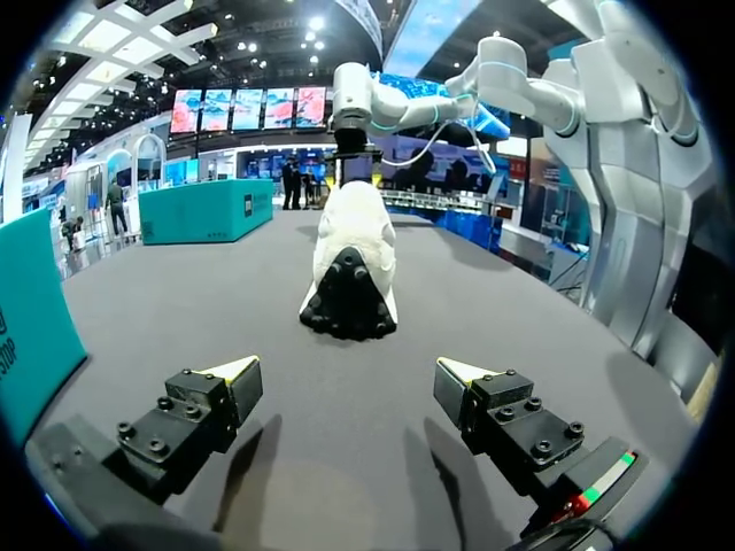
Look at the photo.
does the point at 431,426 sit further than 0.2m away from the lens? Nope.
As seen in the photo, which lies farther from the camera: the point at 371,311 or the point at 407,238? The point at 407,238.
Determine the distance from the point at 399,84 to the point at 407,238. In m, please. Around 2.475m.
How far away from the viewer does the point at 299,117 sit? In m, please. Around 4.487m.
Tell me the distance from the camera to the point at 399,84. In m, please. Around 2.035m.
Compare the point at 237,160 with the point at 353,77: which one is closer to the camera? The point at 353,77.
